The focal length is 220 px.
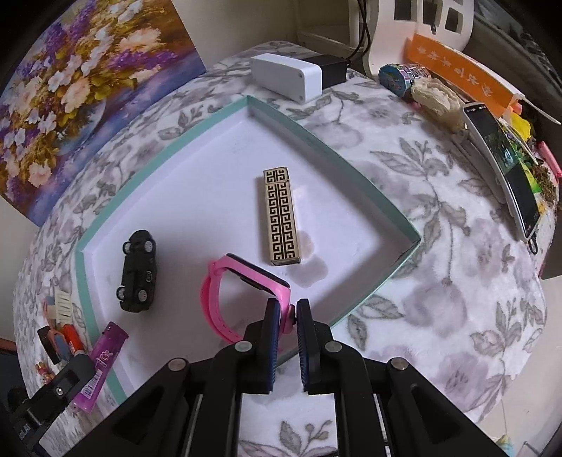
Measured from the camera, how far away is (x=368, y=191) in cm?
15.0

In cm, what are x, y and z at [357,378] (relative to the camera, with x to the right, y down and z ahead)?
(2.4, 4.4, 6.0)

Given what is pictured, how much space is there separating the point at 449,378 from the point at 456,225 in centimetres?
13.6

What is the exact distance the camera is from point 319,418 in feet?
0.410

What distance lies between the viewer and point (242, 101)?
0.200 m

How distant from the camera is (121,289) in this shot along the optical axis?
0.497 feet

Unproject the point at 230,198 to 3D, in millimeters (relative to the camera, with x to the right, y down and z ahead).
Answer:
(-49, -45, 189)

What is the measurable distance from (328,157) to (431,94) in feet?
0.591

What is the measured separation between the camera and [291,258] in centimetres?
14.8

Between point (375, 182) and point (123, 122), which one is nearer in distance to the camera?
point (375, 182)

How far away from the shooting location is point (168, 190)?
20.7 cm

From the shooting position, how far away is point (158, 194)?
0.208 metres

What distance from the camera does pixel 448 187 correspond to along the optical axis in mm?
164

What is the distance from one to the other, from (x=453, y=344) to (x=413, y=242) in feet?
0.314

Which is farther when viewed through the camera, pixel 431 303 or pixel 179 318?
pixel 179 318

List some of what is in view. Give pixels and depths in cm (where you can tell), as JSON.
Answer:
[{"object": "white box", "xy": [286, 77], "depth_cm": 20.0}, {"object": "phone", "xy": [502, 165]}, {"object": "black toy car", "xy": [138, 271], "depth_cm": 15.3}, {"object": "gold patterned lighter", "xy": [281, 216], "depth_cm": 15.9}, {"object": "pink smartwatch", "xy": [242, 292], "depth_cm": 16.2}, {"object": "purple lighter", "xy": [102, 362]}]

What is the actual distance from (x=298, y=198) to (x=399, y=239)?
8.9 centimetres
